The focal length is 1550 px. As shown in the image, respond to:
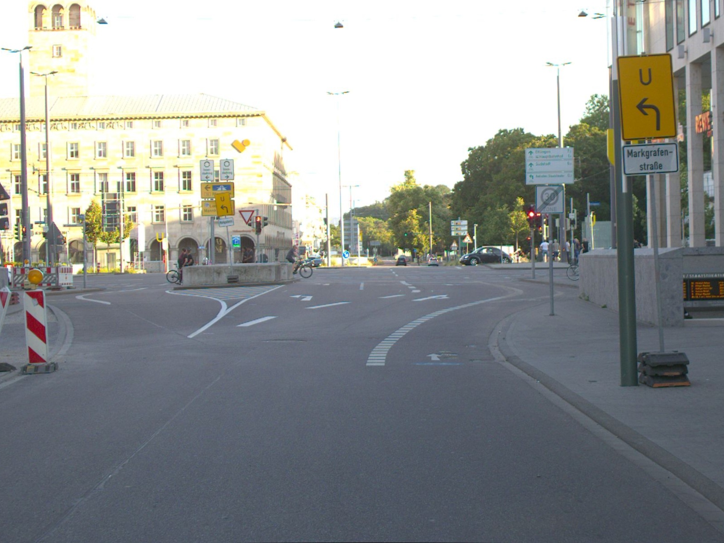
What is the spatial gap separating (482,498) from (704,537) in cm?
164

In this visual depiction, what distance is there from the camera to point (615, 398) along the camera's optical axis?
1567 centimetres

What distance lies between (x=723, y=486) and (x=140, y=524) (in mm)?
3688

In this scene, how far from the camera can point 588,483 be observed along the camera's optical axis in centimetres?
1006

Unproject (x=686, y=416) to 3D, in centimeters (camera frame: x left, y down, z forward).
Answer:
(-284, 126, 1360)

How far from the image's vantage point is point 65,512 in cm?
891

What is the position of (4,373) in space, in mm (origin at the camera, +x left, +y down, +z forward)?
(4870, 1381, 21097)

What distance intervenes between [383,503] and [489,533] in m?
1.13

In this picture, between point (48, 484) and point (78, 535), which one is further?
point (48, 484)

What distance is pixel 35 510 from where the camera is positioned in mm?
8960

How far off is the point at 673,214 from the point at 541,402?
205 ft

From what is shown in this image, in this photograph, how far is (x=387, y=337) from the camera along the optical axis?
2751 cm

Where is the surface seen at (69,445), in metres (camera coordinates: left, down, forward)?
(2.34, 1.38, 12.40)

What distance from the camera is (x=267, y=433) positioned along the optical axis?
1286cm

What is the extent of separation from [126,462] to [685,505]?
160 inches

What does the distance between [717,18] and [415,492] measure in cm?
5725

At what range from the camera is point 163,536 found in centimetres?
822

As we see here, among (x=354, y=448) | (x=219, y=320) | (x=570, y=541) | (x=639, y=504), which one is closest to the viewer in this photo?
(x=570, y=541)

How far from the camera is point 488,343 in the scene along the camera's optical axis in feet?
86.6

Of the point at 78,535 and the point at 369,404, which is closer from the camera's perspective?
the point at 78,535

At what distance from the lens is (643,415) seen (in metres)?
13.9

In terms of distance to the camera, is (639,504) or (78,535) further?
(639,504)

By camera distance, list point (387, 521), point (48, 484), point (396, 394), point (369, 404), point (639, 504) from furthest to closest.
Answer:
1. point (396, 394)
2. point (369, 404)
3. point (48, 484)
4. point (639, 504)
5. point (387, 521)
